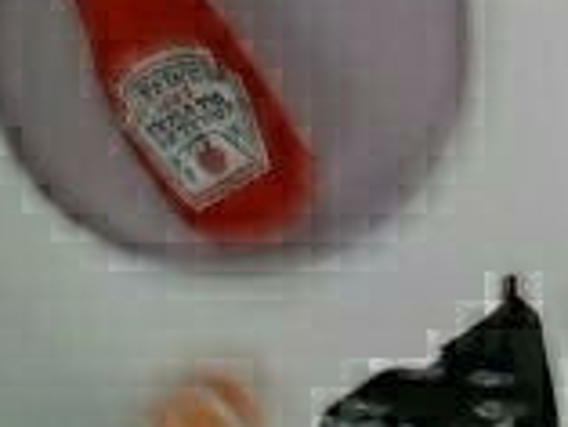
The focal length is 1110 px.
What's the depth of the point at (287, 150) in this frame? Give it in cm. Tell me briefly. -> Roughly 55.6 cm.
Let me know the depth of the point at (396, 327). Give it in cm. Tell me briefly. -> That's 59.1 cm.
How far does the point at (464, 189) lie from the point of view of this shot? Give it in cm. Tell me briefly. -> I'd say 58.0 cm.
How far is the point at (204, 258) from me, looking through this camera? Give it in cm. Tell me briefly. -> 60.2 cm, roughly.
